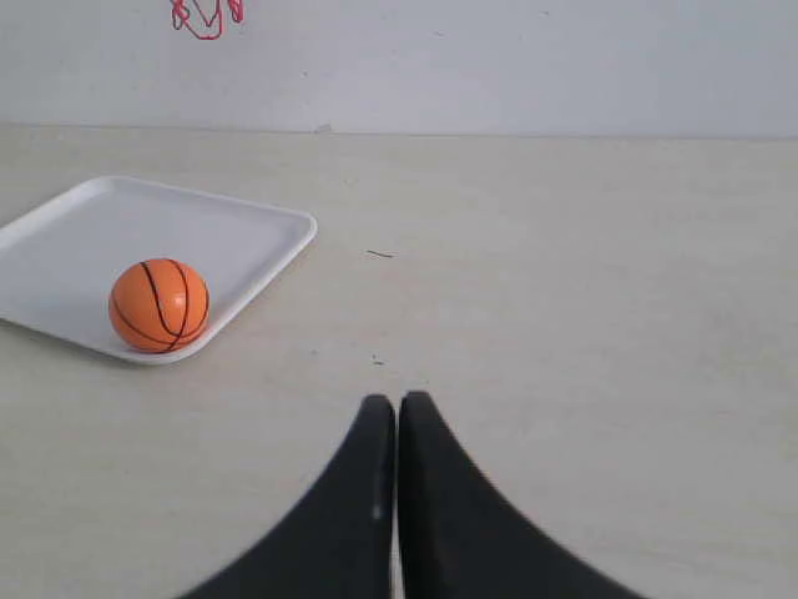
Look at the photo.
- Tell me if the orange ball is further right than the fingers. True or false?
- False.
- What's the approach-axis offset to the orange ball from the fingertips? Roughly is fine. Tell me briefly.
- Close to 239 millimeters.
